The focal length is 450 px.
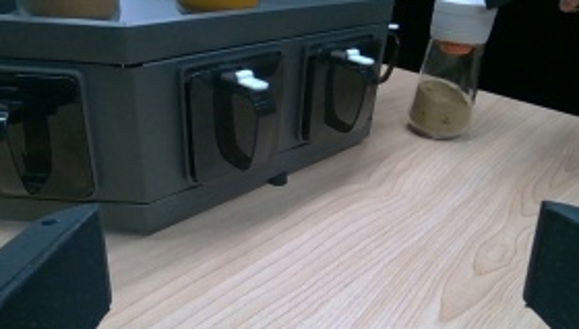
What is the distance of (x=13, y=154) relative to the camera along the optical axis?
286mm

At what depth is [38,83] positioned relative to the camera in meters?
0.283

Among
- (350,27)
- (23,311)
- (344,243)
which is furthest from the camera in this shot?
(350,27)

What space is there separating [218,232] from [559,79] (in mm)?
839

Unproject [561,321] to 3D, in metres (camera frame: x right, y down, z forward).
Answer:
(0.055, 0.032, 0.091)

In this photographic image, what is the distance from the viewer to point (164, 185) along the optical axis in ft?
1.116

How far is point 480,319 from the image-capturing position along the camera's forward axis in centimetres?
29.4

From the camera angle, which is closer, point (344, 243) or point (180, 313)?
point (180, 313)

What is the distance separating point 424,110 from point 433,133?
30 mm

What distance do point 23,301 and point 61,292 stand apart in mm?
10

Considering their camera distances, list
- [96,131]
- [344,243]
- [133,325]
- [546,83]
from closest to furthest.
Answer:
[133,325], [96,131], [344,243], [546,83]

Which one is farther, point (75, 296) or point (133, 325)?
point (133, 325)

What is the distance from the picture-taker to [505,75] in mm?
991

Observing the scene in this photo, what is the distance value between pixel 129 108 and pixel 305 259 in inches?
6.55

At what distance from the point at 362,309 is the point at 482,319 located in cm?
7.9

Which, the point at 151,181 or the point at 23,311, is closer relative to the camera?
the point at 23,311

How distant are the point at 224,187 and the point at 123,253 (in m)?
0.106

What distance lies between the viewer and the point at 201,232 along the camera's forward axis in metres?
0.359

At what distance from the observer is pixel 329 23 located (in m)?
0.405

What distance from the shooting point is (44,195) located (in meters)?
0.329

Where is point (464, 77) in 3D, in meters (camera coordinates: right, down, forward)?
(0.205, -0.101, 0.546)

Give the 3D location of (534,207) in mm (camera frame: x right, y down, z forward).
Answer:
(233, 42, 436)

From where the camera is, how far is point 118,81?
0.949ft
